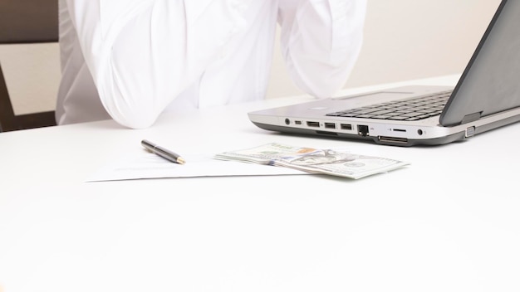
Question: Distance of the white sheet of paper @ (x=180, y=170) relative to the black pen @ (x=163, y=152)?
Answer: About 6.3 centimeters

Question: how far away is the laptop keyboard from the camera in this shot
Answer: About 88.7 centimeters

